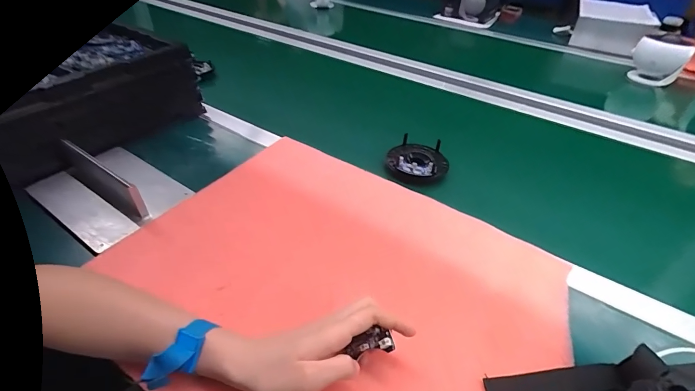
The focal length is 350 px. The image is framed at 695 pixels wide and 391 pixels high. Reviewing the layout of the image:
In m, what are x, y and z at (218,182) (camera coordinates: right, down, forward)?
(-0.191, -0.020, 0.525)

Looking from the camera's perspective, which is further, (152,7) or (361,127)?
(152,7)

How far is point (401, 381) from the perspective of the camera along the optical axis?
1.061 ft

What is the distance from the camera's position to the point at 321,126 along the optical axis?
3.720 feet

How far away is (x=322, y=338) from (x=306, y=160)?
33.8cm

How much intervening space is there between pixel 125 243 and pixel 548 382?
483 mm

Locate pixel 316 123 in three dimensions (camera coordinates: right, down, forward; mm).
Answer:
(-98, -230, 1141)

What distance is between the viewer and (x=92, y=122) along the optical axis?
1.845ft

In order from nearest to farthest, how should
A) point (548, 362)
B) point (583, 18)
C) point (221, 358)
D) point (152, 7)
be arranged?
point (221, 358) → point (548, 362) → point (583, 18) → point (152, 7)

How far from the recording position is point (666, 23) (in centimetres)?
97.9

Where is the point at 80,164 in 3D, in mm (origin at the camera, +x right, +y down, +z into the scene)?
(-411, -47, 546)

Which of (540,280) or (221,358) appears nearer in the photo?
(221,358)

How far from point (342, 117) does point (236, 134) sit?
483 millimetres

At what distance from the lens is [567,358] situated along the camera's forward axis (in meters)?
0.348

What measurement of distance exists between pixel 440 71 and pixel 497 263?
2.158 ft

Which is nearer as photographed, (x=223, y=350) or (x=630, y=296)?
(x=223, y=350)

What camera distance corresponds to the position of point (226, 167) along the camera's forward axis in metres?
0.579

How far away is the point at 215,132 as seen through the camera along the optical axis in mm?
645

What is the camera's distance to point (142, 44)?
64.2 cm

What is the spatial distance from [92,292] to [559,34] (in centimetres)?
145.3

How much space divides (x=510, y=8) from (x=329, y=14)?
70.1 centimetres

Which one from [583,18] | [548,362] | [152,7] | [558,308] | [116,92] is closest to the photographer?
[548,362]

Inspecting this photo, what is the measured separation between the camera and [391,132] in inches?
44.03
